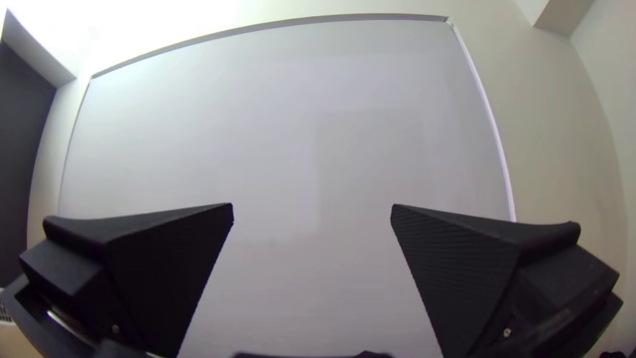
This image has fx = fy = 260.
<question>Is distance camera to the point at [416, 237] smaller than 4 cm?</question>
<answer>No</answer>
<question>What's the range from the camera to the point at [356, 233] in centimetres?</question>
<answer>65.7 cm</answer>
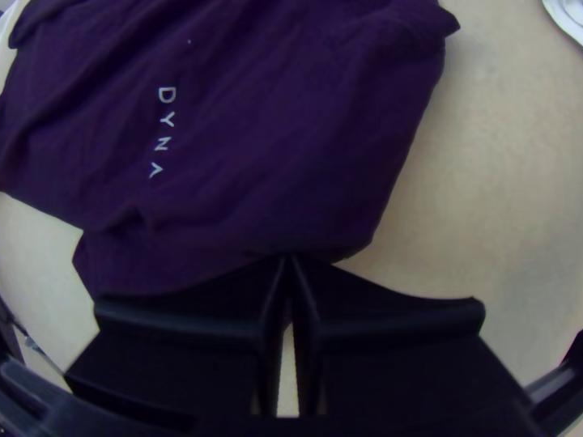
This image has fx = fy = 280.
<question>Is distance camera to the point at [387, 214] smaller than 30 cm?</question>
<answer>Yes</answer>
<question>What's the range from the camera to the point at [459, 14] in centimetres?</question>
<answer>11.9 cm</answer>
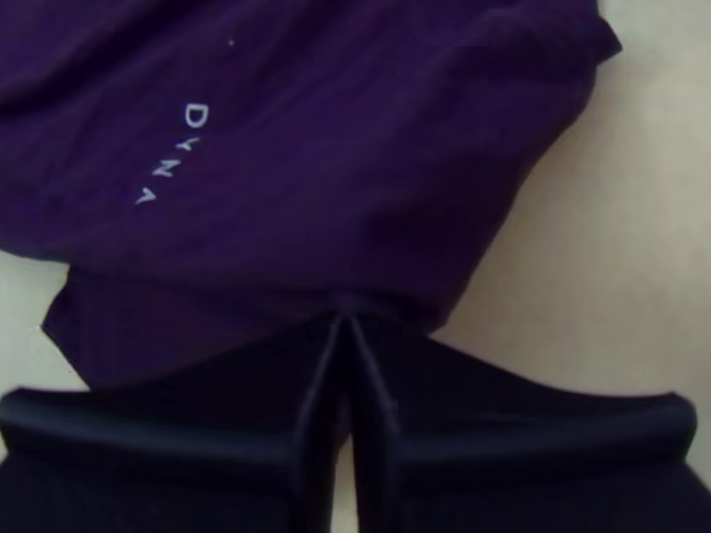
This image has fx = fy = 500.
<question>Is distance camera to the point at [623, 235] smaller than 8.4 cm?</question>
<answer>No</answer>
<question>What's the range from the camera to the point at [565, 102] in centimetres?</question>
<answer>16.2 cm</answer>
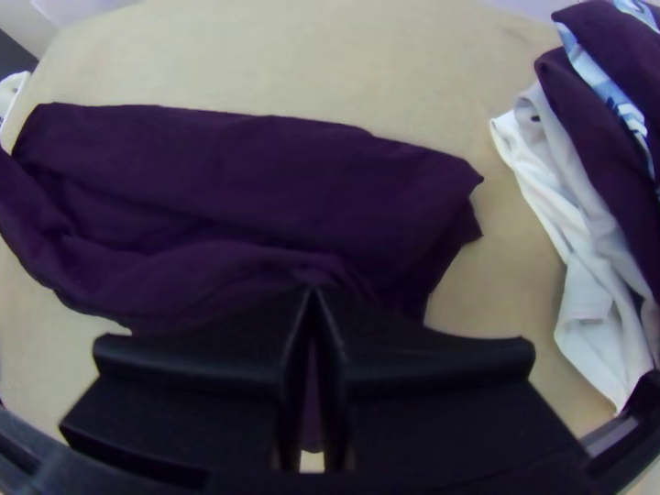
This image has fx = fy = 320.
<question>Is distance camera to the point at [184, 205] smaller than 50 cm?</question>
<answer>Yes</answer>
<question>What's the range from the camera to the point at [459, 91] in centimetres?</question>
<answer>22.0 cm</answer>
